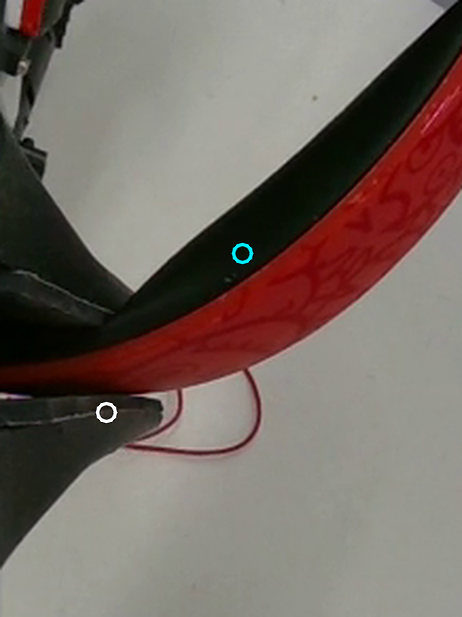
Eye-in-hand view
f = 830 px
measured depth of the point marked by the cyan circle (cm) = 11.0
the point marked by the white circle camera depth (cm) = 11.5
